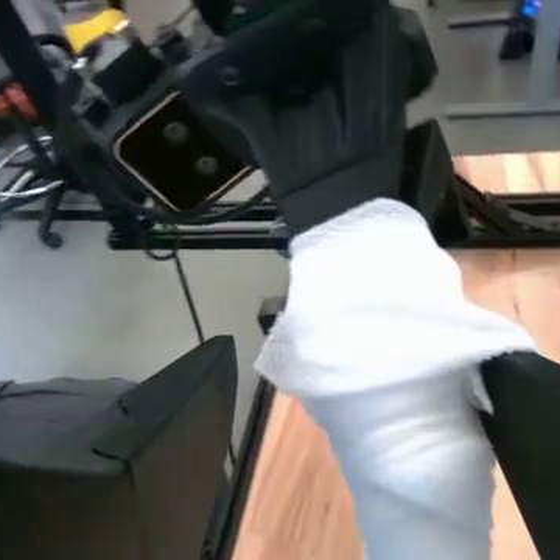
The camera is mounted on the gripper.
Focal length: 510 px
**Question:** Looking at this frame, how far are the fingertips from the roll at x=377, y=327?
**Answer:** Approximately 0.7 inches.

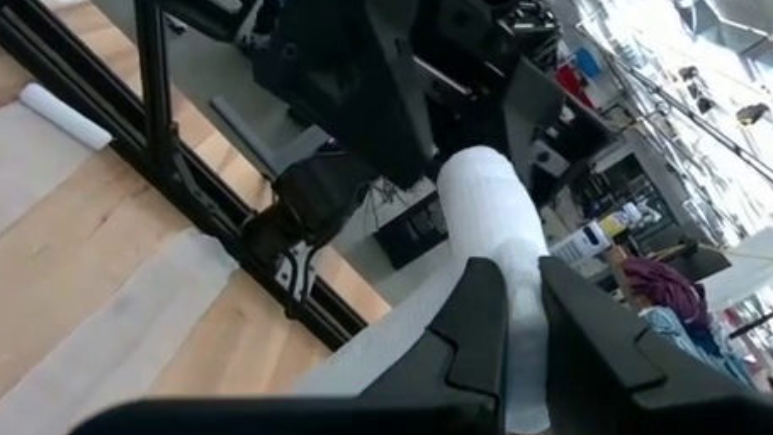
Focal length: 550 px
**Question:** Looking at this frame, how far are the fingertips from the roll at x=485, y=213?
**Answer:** Approximately 0.8 inches.

